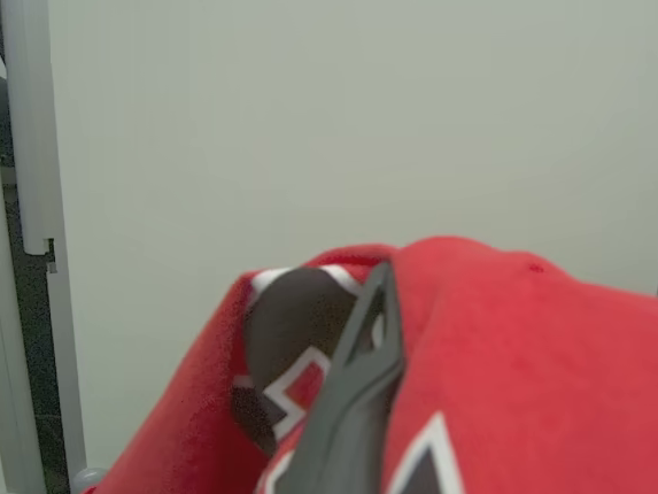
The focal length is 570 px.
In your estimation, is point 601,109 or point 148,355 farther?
point 601,109

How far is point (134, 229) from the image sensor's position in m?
0.569

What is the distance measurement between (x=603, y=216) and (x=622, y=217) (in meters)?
0.057

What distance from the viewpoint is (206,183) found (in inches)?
23.00

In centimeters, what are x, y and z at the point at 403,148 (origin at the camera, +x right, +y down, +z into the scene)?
(8.9, -11.9, 67.5)

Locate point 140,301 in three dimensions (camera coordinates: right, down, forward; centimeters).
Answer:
(-18.8, 5.5, 59.5)

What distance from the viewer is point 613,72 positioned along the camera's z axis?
0.801 metres

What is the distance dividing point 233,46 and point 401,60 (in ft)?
0.627

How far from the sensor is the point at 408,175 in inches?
27.21

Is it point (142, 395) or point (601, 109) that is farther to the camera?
point (601, 109)

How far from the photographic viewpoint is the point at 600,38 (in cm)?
76.3

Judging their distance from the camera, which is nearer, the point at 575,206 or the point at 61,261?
the point at 61,261

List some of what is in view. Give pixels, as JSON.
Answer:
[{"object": "lettered red garment", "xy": [603, 440]}]

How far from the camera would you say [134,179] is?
0.554 metres

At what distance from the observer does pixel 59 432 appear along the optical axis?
0.607 m

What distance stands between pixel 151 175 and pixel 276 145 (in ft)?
0.415

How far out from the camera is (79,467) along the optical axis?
2.052 ft

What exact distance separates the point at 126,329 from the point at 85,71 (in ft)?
0.819
